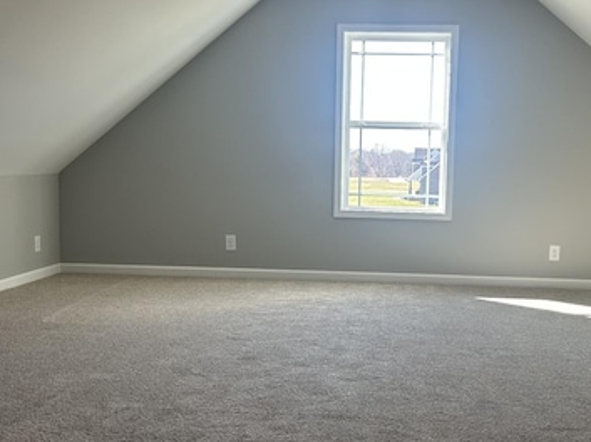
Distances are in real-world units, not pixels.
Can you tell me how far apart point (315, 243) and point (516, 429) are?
3635mm

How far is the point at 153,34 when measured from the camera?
205 inches

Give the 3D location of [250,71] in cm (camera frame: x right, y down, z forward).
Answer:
(-38, -128, 619)

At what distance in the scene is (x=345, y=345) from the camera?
3921 millimetres

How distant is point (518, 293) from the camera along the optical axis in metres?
5.55

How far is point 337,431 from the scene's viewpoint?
8.69ft

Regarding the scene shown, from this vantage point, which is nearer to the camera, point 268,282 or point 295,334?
point 295,334

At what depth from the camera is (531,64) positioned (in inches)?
227

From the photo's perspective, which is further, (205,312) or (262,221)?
(262,221)

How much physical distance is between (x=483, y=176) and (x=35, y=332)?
3640mm

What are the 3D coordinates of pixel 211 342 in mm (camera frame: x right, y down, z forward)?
(-462, 681, 4017)

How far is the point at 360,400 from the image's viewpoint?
2995mm

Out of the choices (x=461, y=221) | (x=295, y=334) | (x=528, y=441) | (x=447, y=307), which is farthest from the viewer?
(x=461, y=221)

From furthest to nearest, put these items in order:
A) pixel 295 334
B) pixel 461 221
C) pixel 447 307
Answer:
1. pixel 461 221
2. pixel 447 307
3. pixel 295 334

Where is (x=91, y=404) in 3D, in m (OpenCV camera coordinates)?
(-0.83, 0.75, 2.99)

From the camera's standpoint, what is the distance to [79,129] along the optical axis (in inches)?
232

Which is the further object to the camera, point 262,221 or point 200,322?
point 262,221

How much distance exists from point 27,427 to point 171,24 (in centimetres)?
334

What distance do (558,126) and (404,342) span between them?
2.77m

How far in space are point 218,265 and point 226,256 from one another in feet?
0.35

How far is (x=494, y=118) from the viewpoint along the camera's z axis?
585cm

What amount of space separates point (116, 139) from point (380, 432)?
4447mm

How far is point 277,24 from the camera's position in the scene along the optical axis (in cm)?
614
